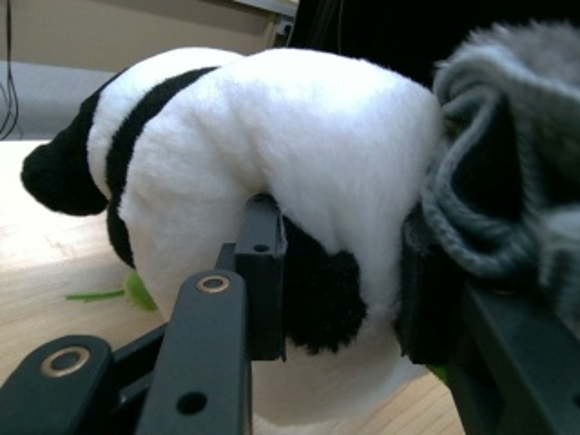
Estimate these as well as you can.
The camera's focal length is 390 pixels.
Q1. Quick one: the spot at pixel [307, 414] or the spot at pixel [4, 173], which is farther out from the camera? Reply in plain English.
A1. I think the spot at pixel [4, 173].

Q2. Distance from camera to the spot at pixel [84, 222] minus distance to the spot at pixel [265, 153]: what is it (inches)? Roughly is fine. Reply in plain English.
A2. 8 inches, approximately.

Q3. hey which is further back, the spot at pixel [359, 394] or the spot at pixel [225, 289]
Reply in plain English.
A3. The spot at pixel [359, 394] is further.

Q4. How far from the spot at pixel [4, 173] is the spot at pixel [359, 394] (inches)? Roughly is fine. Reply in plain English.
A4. My estimate is 13 inches.

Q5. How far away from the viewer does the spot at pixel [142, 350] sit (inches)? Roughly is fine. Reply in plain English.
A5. 3 inches or so.

